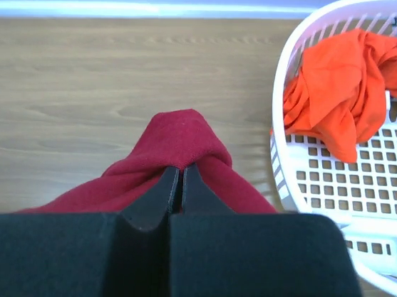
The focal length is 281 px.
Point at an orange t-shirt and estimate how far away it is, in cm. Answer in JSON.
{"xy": [342, 98], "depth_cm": 39.3}
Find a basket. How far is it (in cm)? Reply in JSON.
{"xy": [321, 191], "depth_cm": 45.5}
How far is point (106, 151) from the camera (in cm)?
50.1
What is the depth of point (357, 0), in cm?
41.2
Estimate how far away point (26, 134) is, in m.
0.519
